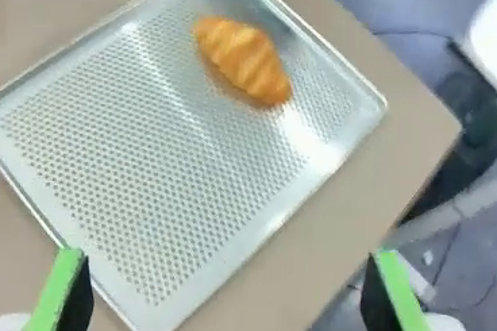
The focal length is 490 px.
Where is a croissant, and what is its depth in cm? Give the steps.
Position in the image: (245, 58)
Endpoints: (202, 17), (286, 101)
Size in pixels = √((286 − 202)² + (101 − 17)²) = 119 px
True size ≈ 13.9 cm
Distance = focal length × true size / size in pixels = 490 × 13.9 / 119 = 57.2 cm
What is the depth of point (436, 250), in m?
1.51
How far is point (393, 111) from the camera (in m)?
0.61
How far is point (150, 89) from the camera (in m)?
0.55
